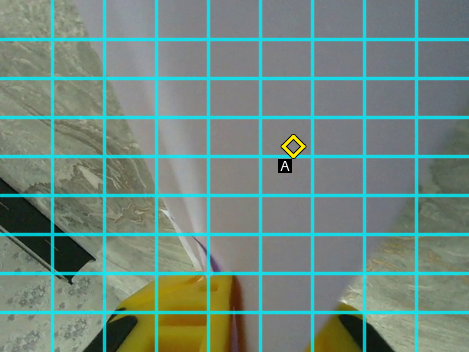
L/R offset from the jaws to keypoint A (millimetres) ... 13 right
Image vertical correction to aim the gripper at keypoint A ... up
